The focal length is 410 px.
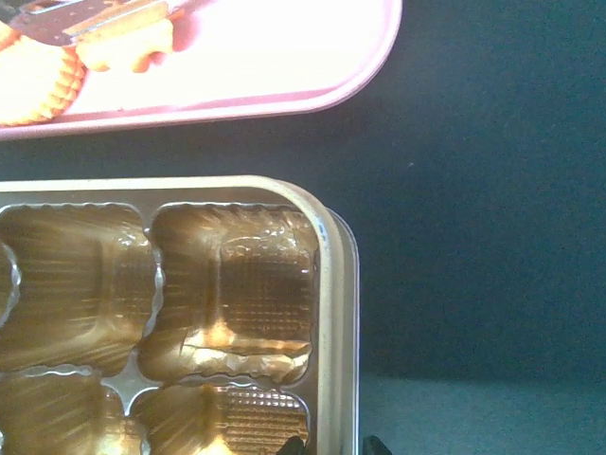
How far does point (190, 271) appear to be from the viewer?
131 mm

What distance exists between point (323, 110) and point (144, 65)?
0.223ft

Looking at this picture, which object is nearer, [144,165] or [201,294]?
[201,294]

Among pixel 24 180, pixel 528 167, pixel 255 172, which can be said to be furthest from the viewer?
pixel 24 180

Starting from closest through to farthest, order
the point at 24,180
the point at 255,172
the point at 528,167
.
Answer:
the point at 528,167
the point at 255,172
the point at 24,180

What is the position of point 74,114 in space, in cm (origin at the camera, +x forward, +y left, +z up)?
(16.4, 8.9, 4.4)

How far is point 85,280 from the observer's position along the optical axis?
143 millimetres

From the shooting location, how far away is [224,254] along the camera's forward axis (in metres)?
0.137

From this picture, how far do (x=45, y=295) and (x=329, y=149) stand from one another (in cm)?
10.4

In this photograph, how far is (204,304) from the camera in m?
0.137

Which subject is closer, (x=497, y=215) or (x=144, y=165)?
(x=497, y=215)

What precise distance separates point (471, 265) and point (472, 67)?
0.218 ft

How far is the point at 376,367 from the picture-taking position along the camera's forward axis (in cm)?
13.5

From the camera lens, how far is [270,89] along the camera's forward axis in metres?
0.148

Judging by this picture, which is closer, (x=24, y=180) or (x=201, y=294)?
(x=201, y=294)

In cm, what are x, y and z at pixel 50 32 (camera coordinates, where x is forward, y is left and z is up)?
(13.9, 8.3, 6.4)

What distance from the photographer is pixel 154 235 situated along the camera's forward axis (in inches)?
4.46

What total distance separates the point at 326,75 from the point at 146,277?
0.310ft

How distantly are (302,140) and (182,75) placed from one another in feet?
0.172

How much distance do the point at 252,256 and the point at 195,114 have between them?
54 millimetres

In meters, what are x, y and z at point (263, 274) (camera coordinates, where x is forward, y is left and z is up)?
(0.136, 0.013, -0.015)

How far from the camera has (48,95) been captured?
15.6 centimetres

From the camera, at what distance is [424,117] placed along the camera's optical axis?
5.40 inches
